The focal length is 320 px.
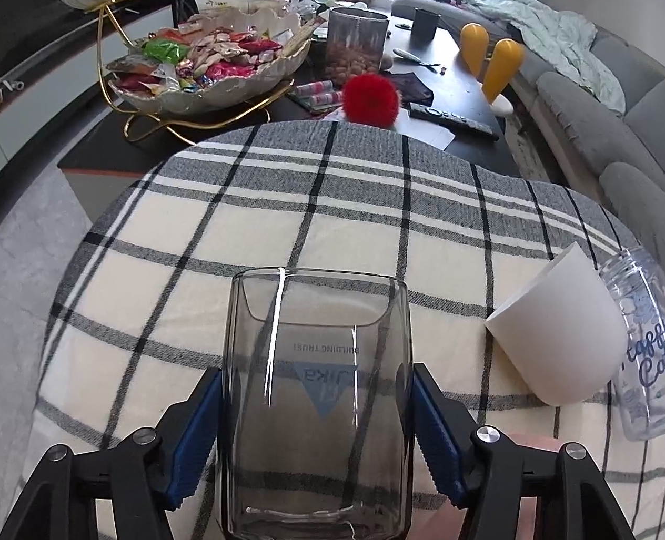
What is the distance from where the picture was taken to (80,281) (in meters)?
0.154

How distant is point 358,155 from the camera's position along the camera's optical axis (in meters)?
0.238

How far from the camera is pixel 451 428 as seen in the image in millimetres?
76

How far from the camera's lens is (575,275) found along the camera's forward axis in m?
0.116

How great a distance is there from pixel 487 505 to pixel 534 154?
1.649m

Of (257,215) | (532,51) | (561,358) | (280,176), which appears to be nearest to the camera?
(561,358)

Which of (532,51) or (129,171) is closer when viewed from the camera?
(129,171)

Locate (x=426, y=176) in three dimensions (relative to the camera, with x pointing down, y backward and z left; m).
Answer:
(-0.072, -0.235, -0.073)

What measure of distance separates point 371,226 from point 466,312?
7.7 centimetres

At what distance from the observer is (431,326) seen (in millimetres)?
167

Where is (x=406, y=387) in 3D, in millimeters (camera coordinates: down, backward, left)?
(38, -98, -24)

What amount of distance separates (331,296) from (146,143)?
0.409 m

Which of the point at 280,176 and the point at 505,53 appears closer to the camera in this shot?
the point at 280,176

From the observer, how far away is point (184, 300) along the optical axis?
0.517 feet

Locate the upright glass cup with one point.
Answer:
(316, 416)

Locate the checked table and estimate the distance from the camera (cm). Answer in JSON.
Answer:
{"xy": [153, 295], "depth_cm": 15.7}

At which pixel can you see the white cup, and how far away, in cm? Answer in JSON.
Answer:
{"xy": [558, 332], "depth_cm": 11.7}

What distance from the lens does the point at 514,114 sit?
1.492m

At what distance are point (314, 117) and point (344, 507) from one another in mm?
447

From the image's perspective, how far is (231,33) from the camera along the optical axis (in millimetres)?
396
